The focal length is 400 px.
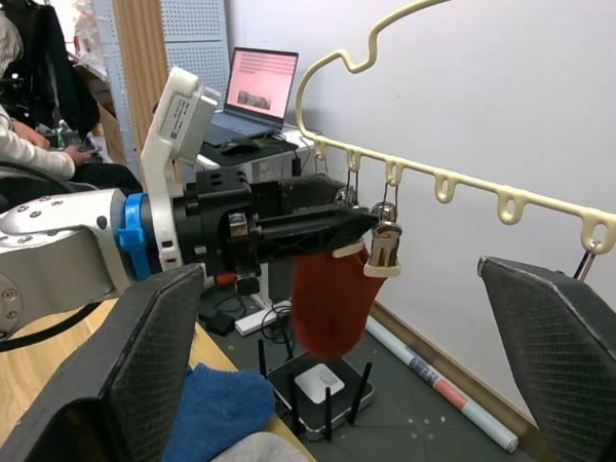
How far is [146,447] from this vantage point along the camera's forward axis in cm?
6.9

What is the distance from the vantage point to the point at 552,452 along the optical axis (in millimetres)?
76

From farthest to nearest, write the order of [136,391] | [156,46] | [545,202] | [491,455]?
[491,455], [156,46], [545,202], [136,391]

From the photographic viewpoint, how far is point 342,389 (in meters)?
1.044

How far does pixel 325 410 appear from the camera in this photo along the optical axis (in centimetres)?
94.4

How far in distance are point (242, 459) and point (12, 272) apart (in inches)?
8.65

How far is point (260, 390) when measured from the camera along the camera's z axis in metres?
0.360

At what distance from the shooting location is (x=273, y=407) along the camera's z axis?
34.8cm

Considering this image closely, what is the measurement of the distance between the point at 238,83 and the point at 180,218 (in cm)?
134.4

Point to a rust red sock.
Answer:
(330,299)

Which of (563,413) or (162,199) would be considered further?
(162,199)

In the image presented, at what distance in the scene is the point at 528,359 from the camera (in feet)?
0.275

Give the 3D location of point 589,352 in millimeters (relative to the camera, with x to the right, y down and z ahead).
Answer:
(47, 20, 66)

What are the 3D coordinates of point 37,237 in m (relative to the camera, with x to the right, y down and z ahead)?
(-0.131, 0.003, 0.192)

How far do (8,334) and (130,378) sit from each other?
18.7 centimetres

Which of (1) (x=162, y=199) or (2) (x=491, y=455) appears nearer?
(1) (x=162, y=199)

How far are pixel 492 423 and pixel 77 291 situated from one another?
1.183 meters

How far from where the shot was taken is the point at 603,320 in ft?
0.225
